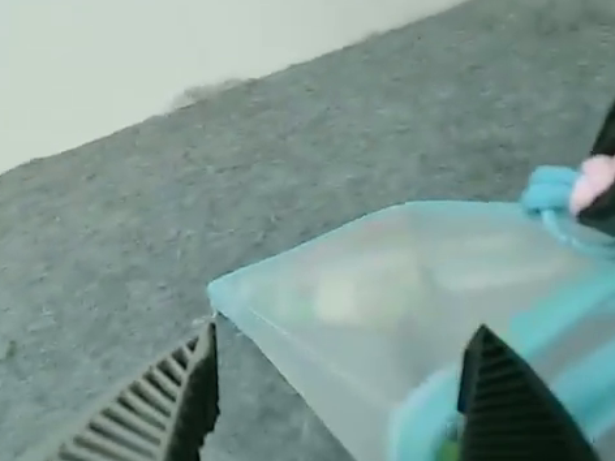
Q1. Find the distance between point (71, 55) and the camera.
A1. That's 39.0 cm.

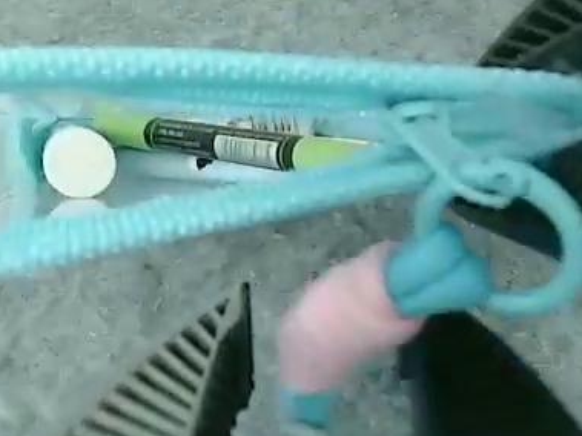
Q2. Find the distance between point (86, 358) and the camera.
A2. That's 23.6 cm.

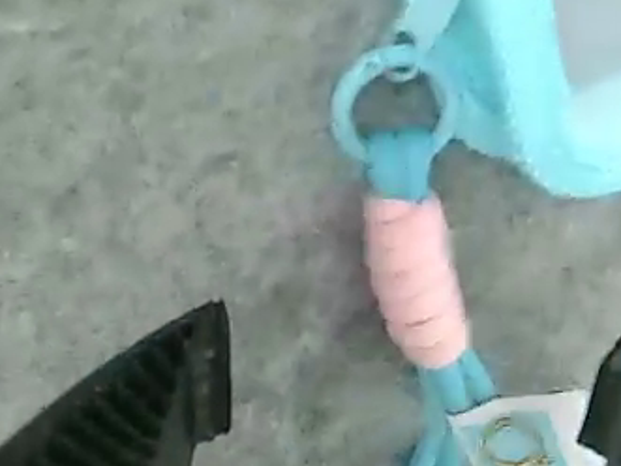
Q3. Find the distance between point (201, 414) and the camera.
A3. That's 12.3 cm.

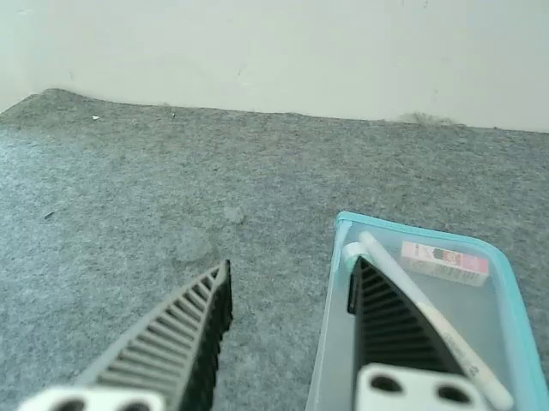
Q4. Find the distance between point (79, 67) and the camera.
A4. That's 43.6 cm.

